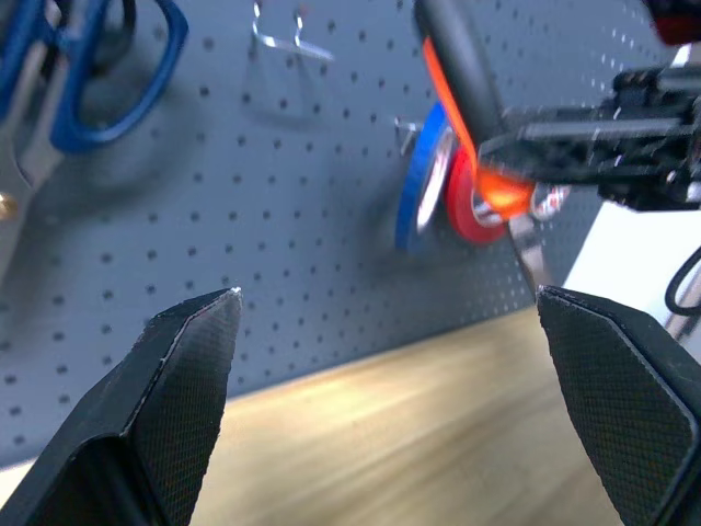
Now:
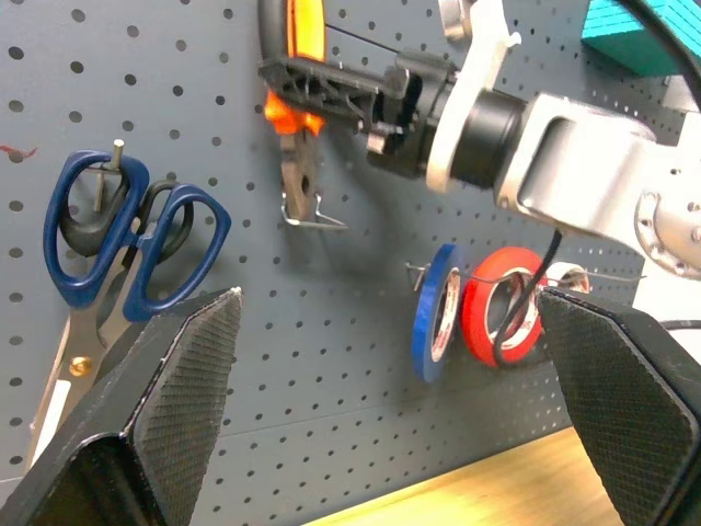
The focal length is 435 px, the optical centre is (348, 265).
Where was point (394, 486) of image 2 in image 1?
[362, 352]
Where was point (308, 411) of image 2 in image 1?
[279, 279]
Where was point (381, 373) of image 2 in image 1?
[358, 242]
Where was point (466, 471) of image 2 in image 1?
[429, 344]
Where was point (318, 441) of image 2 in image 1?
[289, 310]
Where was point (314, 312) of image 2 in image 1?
[289, 167]
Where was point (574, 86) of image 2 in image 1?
out of view
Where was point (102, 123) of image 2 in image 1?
out of view
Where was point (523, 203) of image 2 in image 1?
moved
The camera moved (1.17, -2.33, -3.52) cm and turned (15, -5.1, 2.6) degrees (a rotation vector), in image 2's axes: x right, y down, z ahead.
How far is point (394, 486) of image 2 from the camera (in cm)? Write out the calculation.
Same point in image 1: (362, 352)
Lens distortion: small
With the camera's turn undone = (362, 352) rotated by (-15, 5.1, -2.6) degrees = (411, 480)
Disparity in x = 411 - 394 = 17 px
Pixels from centre = 411 - 348 = 63 px
Depth = (focal length * move right - pixels from centre * move ahead) / disparity = (435 * 1.17 - 63 * (-3.52)) / 17 = (508.95 - (-221.76)) / 17 = 730.71 / 17 = 43.0 cm
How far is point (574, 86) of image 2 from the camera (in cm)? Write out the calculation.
Same point in image 1: out of view, so can't triangulate
Depth ≈ 44.9 cm
